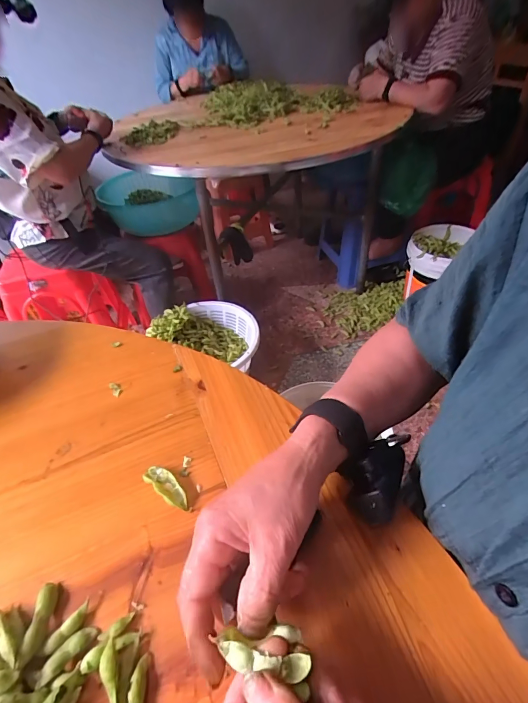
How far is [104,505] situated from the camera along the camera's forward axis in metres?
0.33

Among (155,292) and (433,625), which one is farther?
(155,292)

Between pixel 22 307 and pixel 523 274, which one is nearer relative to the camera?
pixel 523 274

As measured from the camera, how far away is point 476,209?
6.405 ft

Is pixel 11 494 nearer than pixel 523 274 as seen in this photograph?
No

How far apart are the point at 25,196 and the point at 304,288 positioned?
1.24m

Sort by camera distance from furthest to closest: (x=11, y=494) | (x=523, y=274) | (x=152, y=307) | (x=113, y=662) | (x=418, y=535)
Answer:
(x=152, y=307) → (x=11, y=494) → (x=418, y=535) → (x=113, y=662) → (x=523, y=274)

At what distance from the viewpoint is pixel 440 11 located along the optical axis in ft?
5.33

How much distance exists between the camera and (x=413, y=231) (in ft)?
5.56

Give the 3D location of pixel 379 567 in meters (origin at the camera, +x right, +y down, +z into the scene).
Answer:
(0.087, 0.164, 0.279)

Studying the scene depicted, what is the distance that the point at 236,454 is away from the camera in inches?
13.97

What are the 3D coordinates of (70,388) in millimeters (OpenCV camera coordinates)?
(-230, 44, 437)

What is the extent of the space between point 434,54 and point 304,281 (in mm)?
1106

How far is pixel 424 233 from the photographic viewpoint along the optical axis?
1.62 metres

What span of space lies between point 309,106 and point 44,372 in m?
1.86

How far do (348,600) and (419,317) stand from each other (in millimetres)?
232

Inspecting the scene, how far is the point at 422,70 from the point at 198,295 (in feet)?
4.98

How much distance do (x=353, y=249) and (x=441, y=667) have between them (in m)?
1.82

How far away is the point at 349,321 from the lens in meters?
1.65

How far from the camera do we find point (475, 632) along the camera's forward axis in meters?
0.25

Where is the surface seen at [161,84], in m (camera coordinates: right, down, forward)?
(-0.578, -1.506, 2.075)

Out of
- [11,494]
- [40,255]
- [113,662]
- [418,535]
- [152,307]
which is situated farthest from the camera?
[152,307]

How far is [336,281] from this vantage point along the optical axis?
192.3 centimetres
